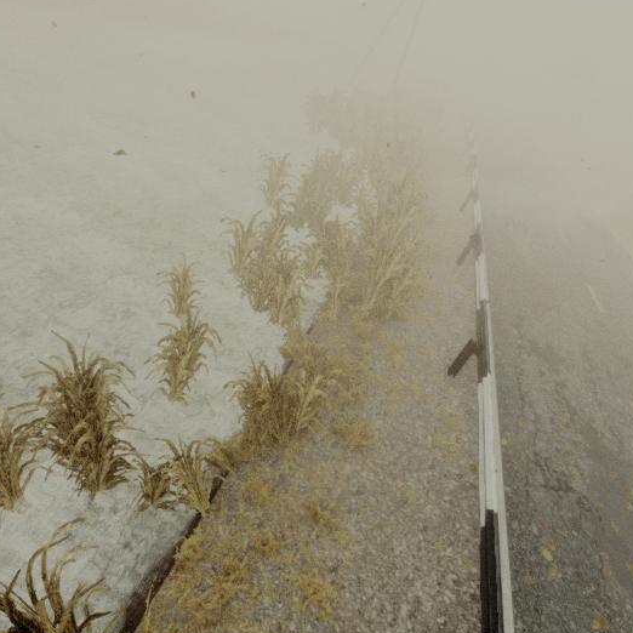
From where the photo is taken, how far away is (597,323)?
10806 mm

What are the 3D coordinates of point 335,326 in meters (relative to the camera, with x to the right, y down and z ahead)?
(0.40, 0.20, 8.12)

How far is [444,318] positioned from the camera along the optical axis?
9.38m

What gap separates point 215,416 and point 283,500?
184 cm

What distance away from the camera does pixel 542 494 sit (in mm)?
6107

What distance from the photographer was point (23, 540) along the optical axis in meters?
4.51

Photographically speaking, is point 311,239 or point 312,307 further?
point 311,239

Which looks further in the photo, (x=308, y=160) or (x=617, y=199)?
(x=617, y=199)

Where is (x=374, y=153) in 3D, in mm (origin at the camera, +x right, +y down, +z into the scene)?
(2266, -6416, 14882)

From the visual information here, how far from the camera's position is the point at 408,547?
203 inches

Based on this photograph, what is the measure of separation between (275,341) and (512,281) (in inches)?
302

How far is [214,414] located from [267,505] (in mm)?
1845

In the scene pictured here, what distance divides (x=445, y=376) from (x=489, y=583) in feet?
13.2

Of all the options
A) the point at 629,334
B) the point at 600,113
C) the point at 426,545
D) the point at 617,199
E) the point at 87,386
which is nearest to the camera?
the point at 87,386

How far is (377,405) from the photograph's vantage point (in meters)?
6.78

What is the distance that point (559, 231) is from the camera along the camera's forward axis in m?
16.3

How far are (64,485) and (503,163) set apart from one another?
26.9 meters

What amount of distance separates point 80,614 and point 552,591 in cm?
550

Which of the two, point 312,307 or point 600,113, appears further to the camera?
point 600,113

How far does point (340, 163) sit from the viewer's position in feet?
43.7

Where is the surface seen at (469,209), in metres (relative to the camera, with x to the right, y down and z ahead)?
(6.42, -4.51, 15.96)

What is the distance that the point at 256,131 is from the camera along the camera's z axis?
1778 centimetres

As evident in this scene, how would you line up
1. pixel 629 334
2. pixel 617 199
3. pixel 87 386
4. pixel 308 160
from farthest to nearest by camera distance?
pixel 617 199 > pixel 308 160 > pixel 629 334 > pixel 87 386
